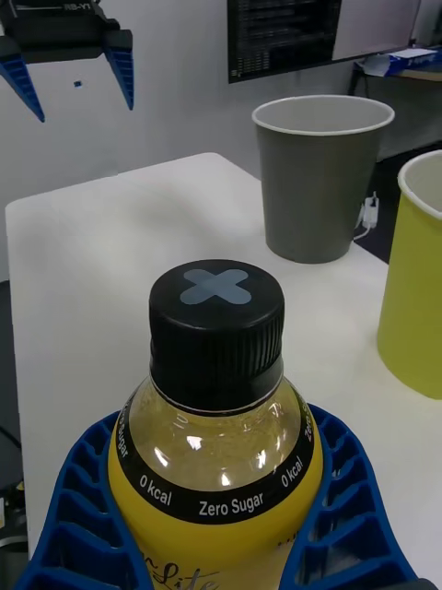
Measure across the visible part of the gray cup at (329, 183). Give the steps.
Physical span ≈ 28.3 cm
Endpoints: (321, 95), (336, 259)
Apparent span = √((336 - 321)² + (259 - 95)²) = 165 px
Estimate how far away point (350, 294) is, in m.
0.569
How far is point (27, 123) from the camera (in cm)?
154.4
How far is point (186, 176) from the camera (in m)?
0.971
